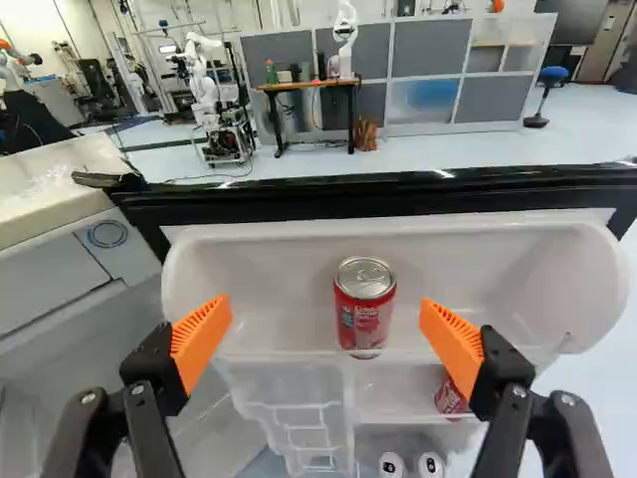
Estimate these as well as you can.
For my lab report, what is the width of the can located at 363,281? 1.9 inches.
